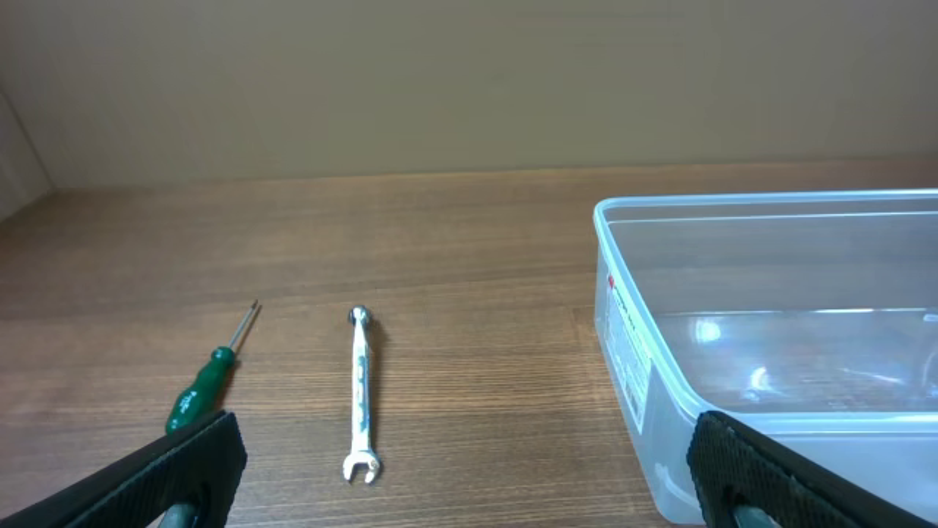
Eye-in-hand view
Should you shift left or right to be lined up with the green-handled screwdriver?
Left.

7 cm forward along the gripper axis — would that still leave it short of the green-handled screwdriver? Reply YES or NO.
YES.

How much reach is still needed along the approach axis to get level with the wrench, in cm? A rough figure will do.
12 cm.

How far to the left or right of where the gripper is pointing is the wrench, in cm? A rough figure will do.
Left 6 cm.

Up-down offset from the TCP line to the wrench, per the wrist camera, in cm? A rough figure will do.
Down 14 cm.

